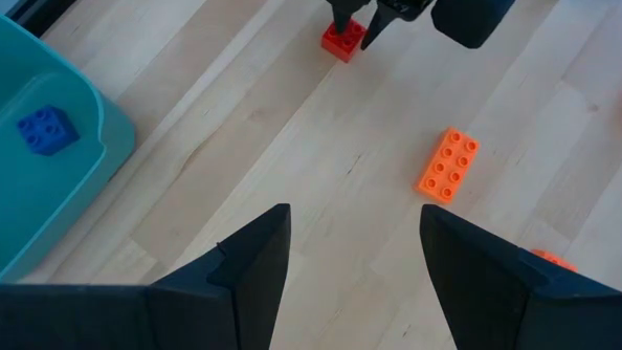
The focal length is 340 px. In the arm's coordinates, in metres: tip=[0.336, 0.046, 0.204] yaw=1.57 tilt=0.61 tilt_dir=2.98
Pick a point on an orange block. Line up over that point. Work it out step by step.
Orange block: at (440, 180)
Where the gripper would land: (308, 243)
Offset right in the picture ≈ 0.115 m
Offset up in the picture ≈ 0.054 m
Picture right, in the arm's axes = (cos(yaw), sin(yaw)) = (cos(1.57), sin(1.57)) = (0.001, 1.000)
Picture up, in the arm's axes = (-sin(yaw), cos(yaw)) = (-1.000, 0.001)
Move = offset right × picture right + offset up × picture up = 0.115 × (0.001, 1.000) + 0.054 × (-1.000, 0.001) = (-0.054, 0.115) m
New position = tip + move = (0.336, 0.046) + (-0.054, 0.115) = (0.282, 0.161) m
Length of the move = √((-0.054)² + 0.115²) = 0.127 m
Lined up to begin with (within 0.02 m)? 0.127 ≥ 0.02, so no
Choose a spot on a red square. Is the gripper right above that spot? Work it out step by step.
Red square: at (340, 44)
Where the gripper would land: (308, 243)
Offset right in the picture ≈ 0.026 m
Offset up in the picture ≈ 0.181 m
Picture right, in the arm's axes = (cos(yaw), sin(yaw)) = (cos(1.57), sin(1.57)) = (0.001, 1.000)
Picture up, in the arm's axes = (-sin(yaw), cos(yaw)) = (-1.000, 0.001)
Move = offset right × picture right + offset up × picture up = 0.026 × (0.001, 1.000) + 0.181 × (-1.000, 0.001) = (-0.181, 0.026) m
New position = tip + move = (0.336, 0.046) + (-0.181, 0.026) = (0.155, 0.072) m
Length of the move = √((-0.181)² + 0.026²) = 0.183 m
Lined up (within 0.02 m)? 0.183 ≥ 0.02, so no
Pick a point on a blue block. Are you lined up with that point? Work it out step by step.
Blue block: at (49, 134)
Where the gripper would land: (308, 243)
Offset right in the picture ≈ -0.225 m
Offset up in the picture ≈ 0.089 m
Picture right, in the arm's axes = (cos(yaw), sin(yaw)) = (cos(1.57), sin(1.57)) = (0.001, 1.000)
Picture up, in the arm's axes = (-sin(yaw), cos(yaw)) = (-1.000, 0.001)
Move = offset right × picture right + offset up × picture up = -0.225 × (0.001, 1.000) + 0.089 × (-1.000, 0.001) = (-0.089, -0.225) m
New position = tip + move = (0.336, 0.046) + (-0.089, -0.225) = (0.247, -0.179) m
Length of the move = √((-0.089)² + (-0.225)²) = 0.242 m
Lined up (within 0.02 m)? 0.242 ≥ 0.02, so no
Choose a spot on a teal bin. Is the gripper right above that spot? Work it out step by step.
Teal bin: at (42, 188)
Where the gripper would land: (308, 243)
Offset right in the picture ≈ -0.241 m
Offset up in the picture ≈ 0.047 m
Picture right, in the arm's axes = (cos(yaw), sin(yaw)) = (cos(1.57), sin(1.57)) = (0.001, 1.000)
Picture up, in the arm's axes = (-sin(yaw), cos(yaw)) = (-1.000, 0.001)
Move = offset right × picture right + offset up × picture up = -0.241 × (0.001, 1.000) + 0.047 × (-1.000, 0.001) = (-0.047, -0.241) m
New position = tip + move = (0.336, 0.046) + (-0.047, -0.241) = (0.289, -0.195) m
Length of the move = √((-0.047)² + (-0.241)²) = 0.246 m
Lined up (within 0.02 m)? 0.246 ≥ 0.02, so no
